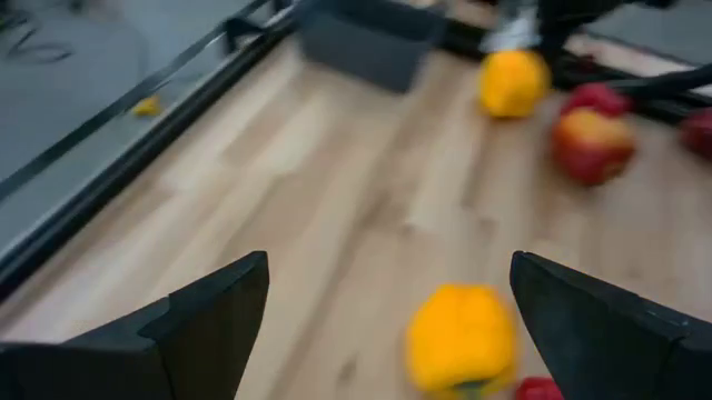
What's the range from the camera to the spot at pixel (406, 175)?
16.1 inches
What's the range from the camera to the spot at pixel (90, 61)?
68.0 inches
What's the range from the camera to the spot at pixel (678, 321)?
2.5 inches
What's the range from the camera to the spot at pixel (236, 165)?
15.5 inches
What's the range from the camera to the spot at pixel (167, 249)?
13.0 inches
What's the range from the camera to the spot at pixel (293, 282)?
12.7 inches
